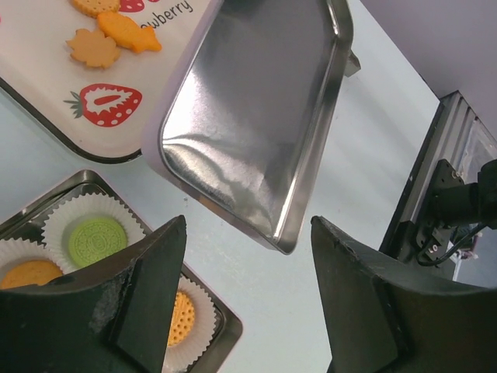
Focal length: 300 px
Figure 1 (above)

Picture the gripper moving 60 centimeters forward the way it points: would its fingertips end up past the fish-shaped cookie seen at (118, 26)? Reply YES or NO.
YES
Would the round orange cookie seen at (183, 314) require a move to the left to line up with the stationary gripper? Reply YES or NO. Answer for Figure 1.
NO
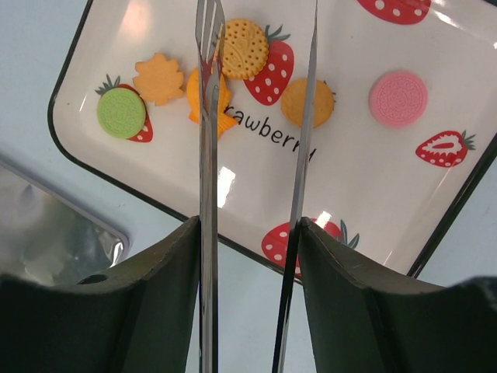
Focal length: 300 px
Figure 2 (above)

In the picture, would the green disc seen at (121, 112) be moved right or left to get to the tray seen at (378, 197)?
right
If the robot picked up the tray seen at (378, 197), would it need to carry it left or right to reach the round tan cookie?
left
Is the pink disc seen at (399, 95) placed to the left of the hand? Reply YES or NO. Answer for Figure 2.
NO
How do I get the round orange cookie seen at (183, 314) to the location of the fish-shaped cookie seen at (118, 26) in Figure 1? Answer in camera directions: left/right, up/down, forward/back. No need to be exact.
left by 7 centimeters, up by 28 centimeters, forward by 3 centimeters
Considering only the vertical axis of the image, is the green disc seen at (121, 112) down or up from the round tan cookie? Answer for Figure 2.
down
